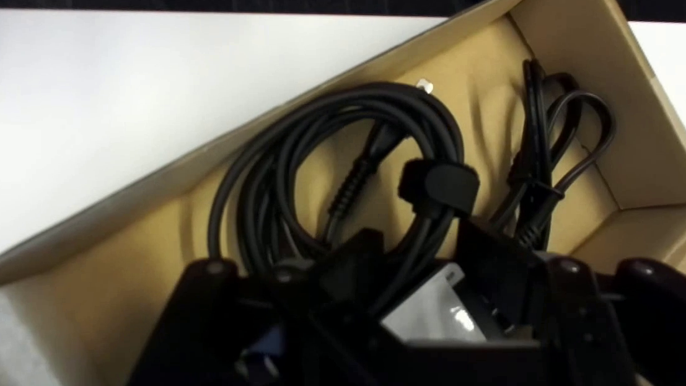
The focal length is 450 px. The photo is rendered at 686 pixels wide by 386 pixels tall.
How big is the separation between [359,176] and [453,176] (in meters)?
0.039

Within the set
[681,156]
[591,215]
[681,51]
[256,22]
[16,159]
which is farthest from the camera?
[681,51]

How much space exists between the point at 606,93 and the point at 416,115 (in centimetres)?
10.9

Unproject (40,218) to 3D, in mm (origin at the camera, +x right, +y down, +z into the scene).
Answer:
(-100, 8, 149)

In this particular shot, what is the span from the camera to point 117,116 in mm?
161

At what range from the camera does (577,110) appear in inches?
8.75

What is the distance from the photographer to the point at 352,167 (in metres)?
0.187

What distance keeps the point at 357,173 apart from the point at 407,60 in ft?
0.166

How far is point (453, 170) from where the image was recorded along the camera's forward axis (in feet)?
0.518

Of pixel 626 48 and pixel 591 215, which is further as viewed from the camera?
pixel 591 215

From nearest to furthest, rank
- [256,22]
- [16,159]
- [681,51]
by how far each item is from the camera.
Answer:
1. [16,159]
2. [256,22]
3. [681,51]

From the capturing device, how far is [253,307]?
0.105 meters

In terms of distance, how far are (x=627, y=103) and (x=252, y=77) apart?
0.564ft

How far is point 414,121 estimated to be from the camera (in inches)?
6.81

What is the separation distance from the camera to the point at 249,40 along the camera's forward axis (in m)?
0.182

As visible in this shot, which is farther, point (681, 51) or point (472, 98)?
point (681, 51)

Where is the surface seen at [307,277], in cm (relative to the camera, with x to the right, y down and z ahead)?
(-0.9, 2.2, 11.6)

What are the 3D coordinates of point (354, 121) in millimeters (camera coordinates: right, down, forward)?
(5, -28, 177)

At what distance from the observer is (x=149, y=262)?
16.1 centimetres

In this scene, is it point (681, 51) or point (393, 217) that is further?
point (681, 51)

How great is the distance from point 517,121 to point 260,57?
13.0 cm

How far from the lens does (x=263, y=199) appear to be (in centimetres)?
16.9

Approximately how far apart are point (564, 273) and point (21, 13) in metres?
0.189
